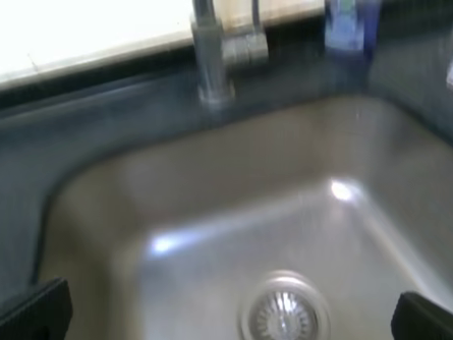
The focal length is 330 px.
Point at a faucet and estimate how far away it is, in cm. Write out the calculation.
Pixel: (223, 51)
Opposite edges: (195, 55), (265, 47)
Apparent size = √((265 - 195)² + (55 - 47)²) = 70 px
True size ≈ 9.1 cm
Distance = focal length · true size / apparent size = 330 · 9.1 / 70 = 42.9 cm
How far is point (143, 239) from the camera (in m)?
0.493
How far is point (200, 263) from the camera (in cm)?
48.9
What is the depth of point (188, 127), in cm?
41.2
